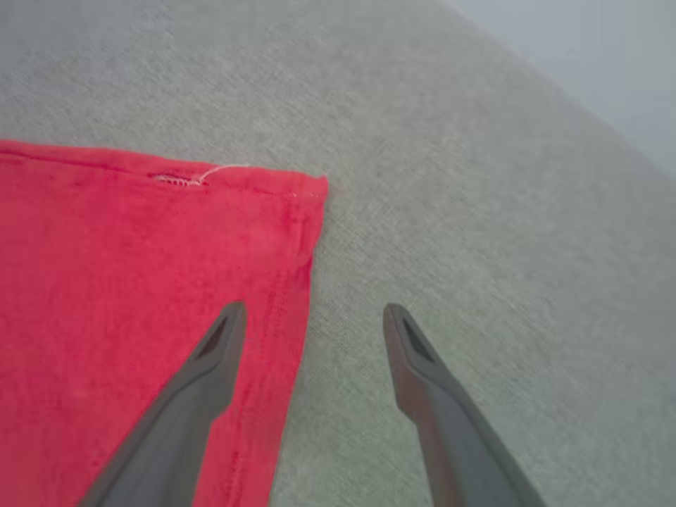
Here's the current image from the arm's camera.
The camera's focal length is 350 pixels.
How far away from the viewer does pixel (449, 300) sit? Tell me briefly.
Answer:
Measured from the camera, pixel (449, 300) is 7.1 in away.
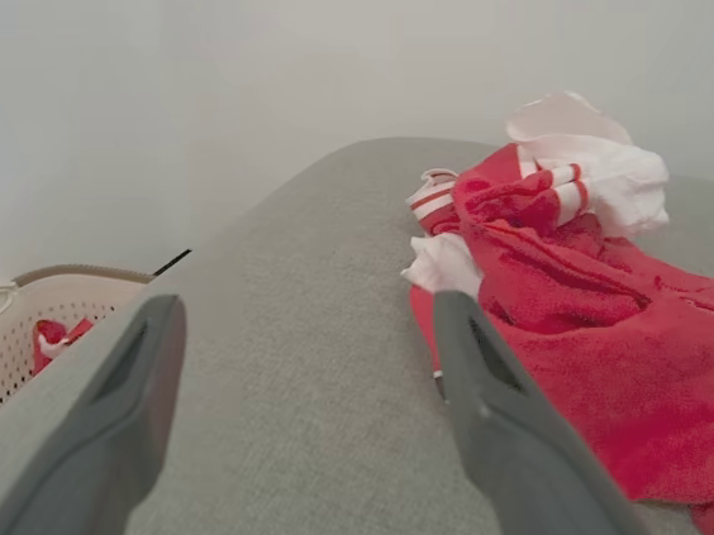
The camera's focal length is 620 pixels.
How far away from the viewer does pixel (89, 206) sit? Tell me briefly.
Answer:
Measured from the camera, pixel (89, 206) is 34.1 in away.
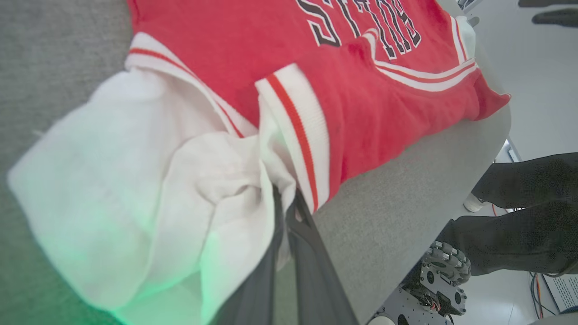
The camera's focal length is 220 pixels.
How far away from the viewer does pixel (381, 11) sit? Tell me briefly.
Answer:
Measured from the camera, pixel (381, 11) is 7.4 in away.
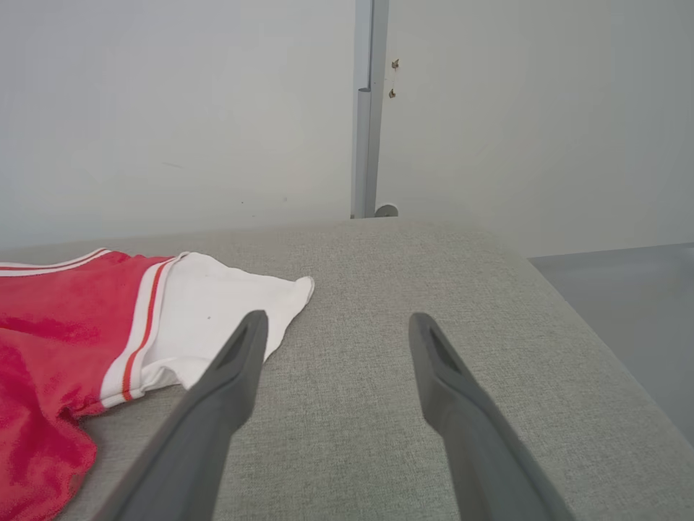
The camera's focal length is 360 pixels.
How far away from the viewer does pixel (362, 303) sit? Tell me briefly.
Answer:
Measured from the camera, pixel (362, 303) is 11.1 in away.
